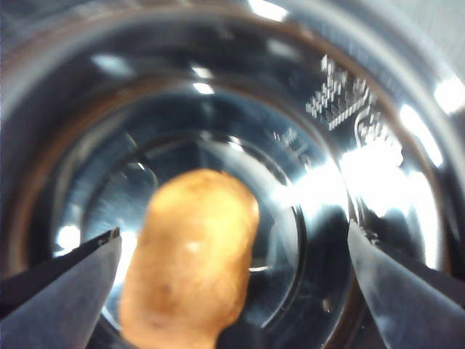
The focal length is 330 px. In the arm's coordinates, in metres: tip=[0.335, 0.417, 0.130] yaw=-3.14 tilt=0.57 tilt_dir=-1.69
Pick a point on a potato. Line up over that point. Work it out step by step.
Potato: pixel (190, 254)
Spot straight below the gripper: (235, 236)
Offset right in the image ≈ -0.019 m
Offset up in the image ≈ -0.007 m
Image right, in the arm's axes = (cos(yaw), sin(yaw)) = (cos(-3.14), sin(-3.14)) = (-1.000, -0.002)
Image up, in the arm's axes = (-sin(yaw), cos(yaw)) = (0.002, -1.000)
Move = offset right * image right + offset up * image up = -0.019 * (-1.000, -0.002) + (-0.007) * (0.002, -1.000) = (0.019, 0.007) m
Target = tip + move = (0.335, 0.417) + (0.019, 0.007) = (0.354, 0.424) m
Length of the move = sqrt(0.019^2 + 0.007^2) = 0.02025 m
Lined up already (within 0.02 m)? 0.02025 >= 0.02, so no
